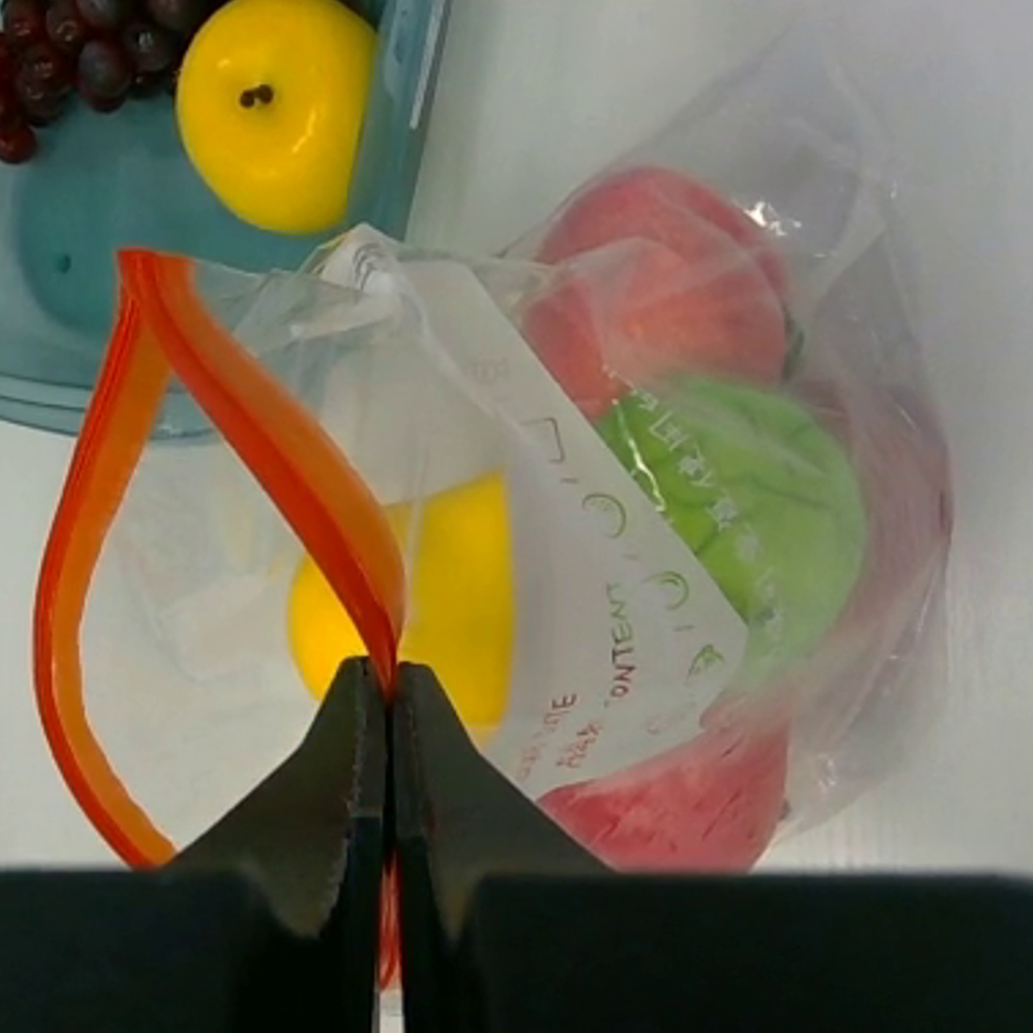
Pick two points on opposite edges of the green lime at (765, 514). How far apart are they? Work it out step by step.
True size ≈ 7.2 cm
Edges: (687, 381), (830, 626)
Size in pixels = √((830 − 687)² + (626 − 381)²) = 284 px
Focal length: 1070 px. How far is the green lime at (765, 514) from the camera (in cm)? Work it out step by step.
Depth = focal length × true size / size in pixels = 1070 × 7.2 / 284 = 27.1 cm
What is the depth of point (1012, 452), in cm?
33.4
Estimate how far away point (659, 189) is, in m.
0.29
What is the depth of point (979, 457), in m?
0.34
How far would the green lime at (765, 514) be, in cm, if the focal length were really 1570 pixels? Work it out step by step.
Depth = focal length × true size / size in pixels = 1570 × 7.2 / 284 = 39.8 cm
